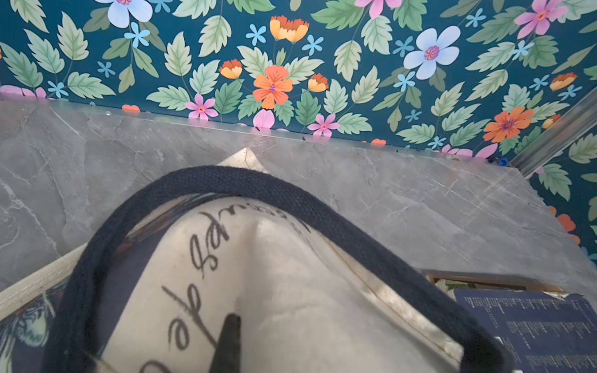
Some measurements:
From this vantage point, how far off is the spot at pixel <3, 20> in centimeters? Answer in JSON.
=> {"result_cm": 36.2}
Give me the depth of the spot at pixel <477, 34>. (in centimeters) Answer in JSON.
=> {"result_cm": 51.5}
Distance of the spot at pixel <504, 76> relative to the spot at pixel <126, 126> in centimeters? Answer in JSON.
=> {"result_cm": 67.1}
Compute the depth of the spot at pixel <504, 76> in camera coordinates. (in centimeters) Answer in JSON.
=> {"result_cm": 58.5}
